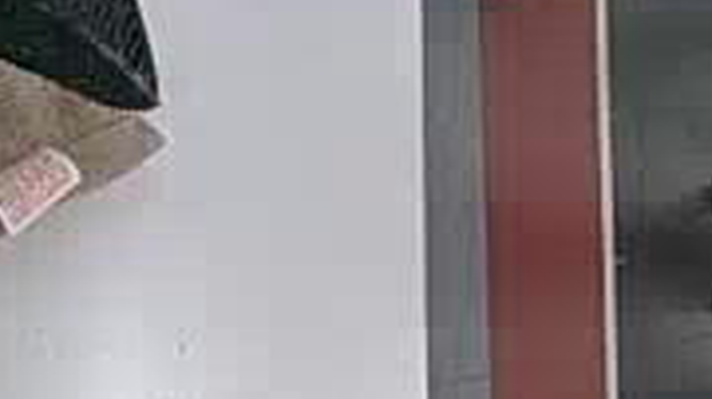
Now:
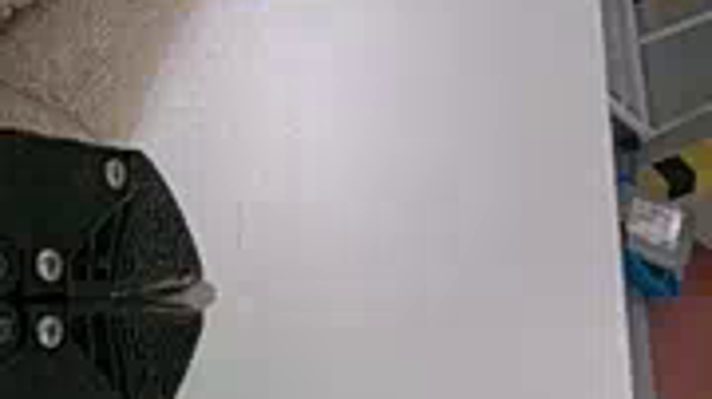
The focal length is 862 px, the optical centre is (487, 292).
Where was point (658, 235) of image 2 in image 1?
out of view
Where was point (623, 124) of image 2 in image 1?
out of view
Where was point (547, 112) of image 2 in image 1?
out of view
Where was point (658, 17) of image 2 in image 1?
out of view
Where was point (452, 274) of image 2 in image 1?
out of view
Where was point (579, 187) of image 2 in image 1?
out of view
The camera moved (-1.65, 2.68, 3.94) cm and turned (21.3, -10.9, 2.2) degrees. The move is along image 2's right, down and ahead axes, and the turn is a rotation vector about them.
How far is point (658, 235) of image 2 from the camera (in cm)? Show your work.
In image 1: out of view, so can't triangulate
Depth ≈ 213.7 cm
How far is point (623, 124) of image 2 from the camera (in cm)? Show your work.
In image 1: out of view, so can't triangulate
Depth ≈ 232.5 cm
